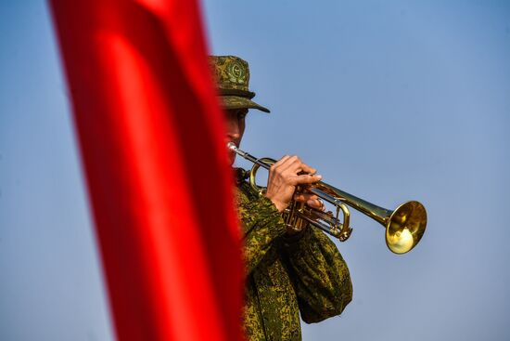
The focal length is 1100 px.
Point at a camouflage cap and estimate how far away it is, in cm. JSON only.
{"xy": [234, 82], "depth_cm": 243.6}
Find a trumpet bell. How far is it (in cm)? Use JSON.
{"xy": [405, 227], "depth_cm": 247.2}
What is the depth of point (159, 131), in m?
1.221
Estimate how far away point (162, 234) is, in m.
1.214
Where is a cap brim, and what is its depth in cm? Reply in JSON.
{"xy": [240, 103], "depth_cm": 234.8}
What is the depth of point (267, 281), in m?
2.238
